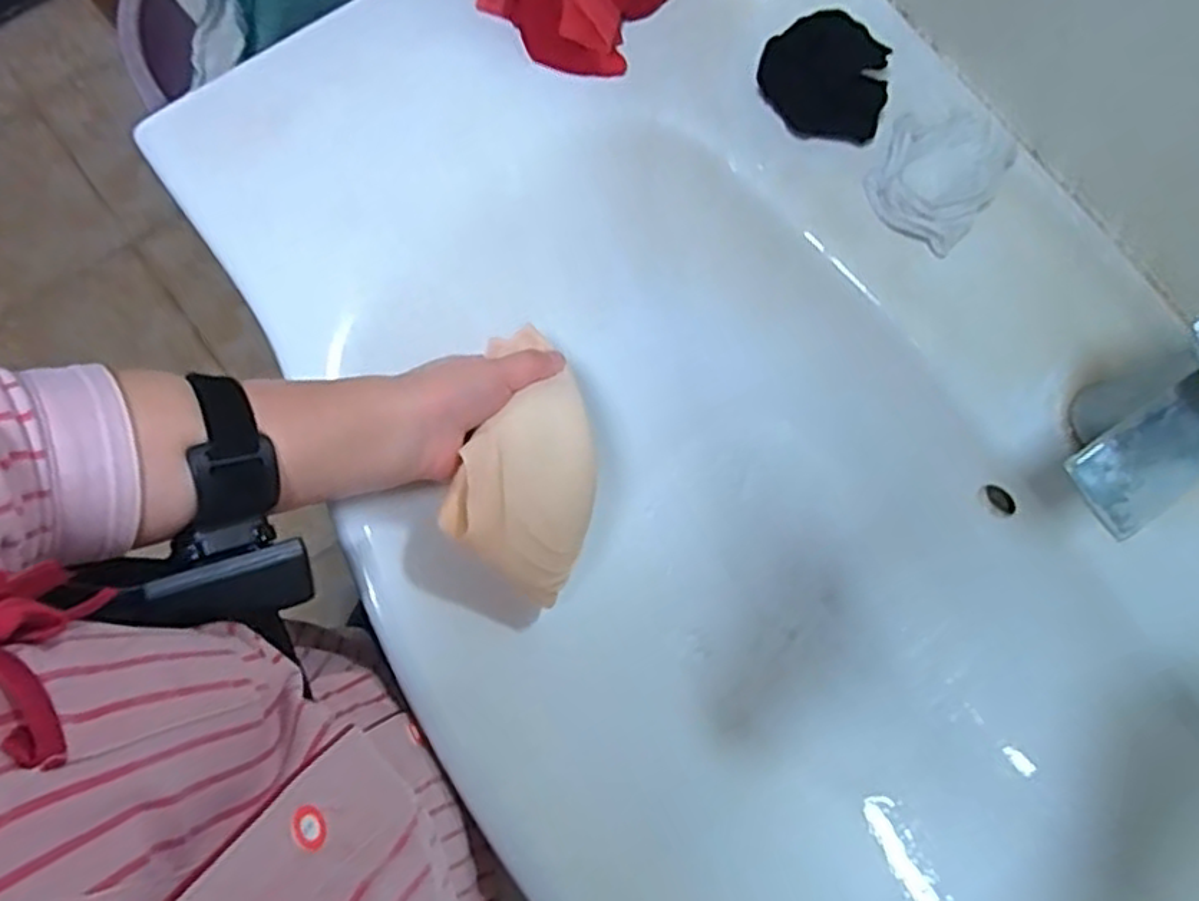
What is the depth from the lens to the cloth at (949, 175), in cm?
51.6
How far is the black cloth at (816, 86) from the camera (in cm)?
52.6
